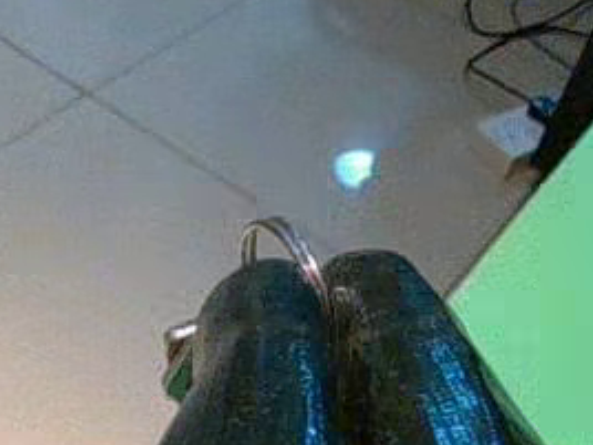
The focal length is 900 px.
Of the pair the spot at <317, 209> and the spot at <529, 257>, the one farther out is the spot at <317, 209>.
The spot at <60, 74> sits 115.9cm from the camera.
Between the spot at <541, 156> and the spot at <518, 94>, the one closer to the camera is the spot at <541, 156>.
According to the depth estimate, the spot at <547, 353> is 27.8cm from the camera.
